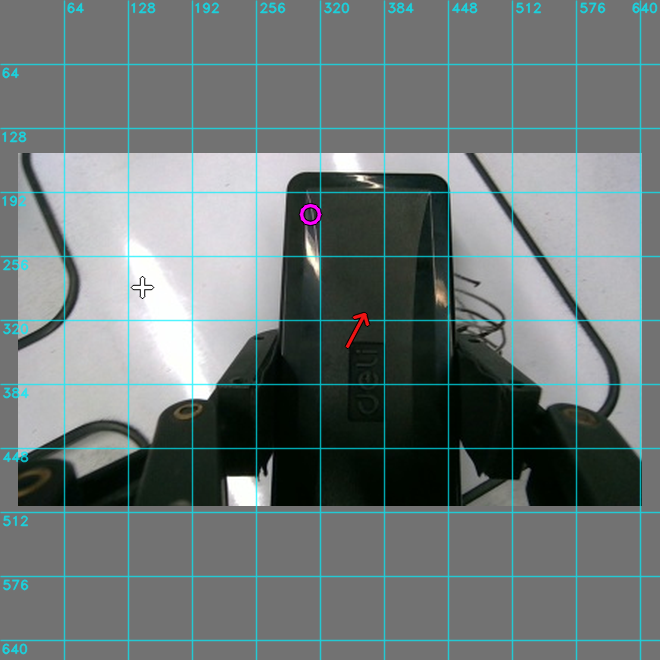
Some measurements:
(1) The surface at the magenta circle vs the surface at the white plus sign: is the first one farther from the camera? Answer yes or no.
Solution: no
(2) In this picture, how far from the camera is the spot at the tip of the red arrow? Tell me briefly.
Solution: I'd say 7.8 centimetres.
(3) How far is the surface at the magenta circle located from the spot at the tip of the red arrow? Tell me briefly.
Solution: I'd say 3.0 centimetres.
